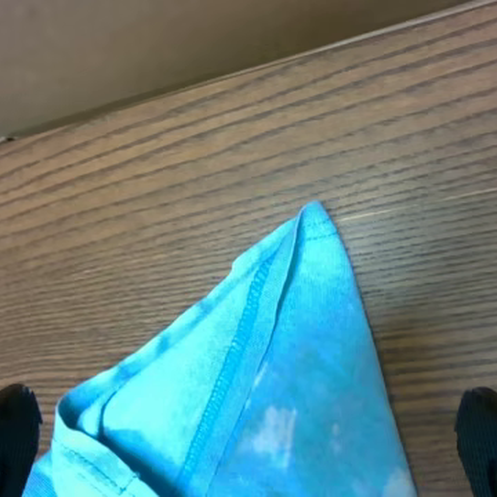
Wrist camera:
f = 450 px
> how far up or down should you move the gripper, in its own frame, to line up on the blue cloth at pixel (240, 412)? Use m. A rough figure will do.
down: 0.08m
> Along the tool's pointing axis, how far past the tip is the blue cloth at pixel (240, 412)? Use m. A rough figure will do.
roughly 0.08m
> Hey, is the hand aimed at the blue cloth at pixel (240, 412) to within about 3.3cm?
no
